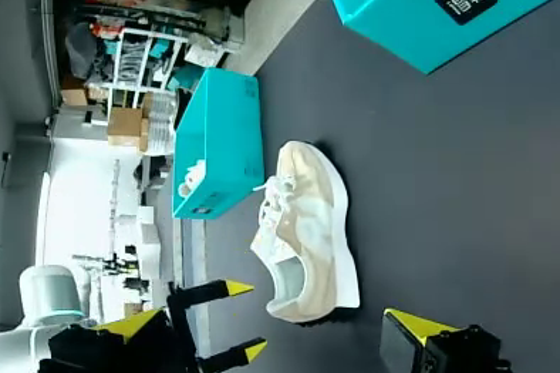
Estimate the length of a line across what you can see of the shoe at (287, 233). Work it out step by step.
True span ~ 12.6 cm
Edge pixels: (255, 237), (344, 226)
Span in pixels = sqrt((344 - 255)**2 + (237 - 226)**2) = 90 px
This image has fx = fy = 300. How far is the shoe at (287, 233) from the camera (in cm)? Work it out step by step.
Distance from the camera = focal length * true span / span in pixels = 300 * 12.6 / 90 = 42.0 cm
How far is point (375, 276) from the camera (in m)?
0.373
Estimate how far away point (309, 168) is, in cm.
43.6
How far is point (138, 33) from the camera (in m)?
2.722
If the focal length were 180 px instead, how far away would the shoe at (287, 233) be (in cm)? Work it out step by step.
Distance from the camera = focal length * true span / span in pixels = 180 * 12.6 / 90 = 25.2 cm
